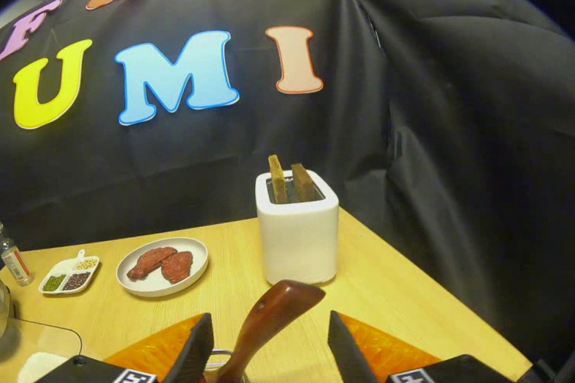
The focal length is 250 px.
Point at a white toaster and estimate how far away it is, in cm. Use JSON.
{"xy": [297, 228], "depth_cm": 32.4}
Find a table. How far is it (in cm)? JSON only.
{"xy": [393, 294], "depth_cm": 32.8}
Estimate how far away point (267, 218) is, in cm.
32.0
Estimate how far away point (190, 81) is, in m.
0.59
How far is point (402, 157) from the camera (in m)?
0.71
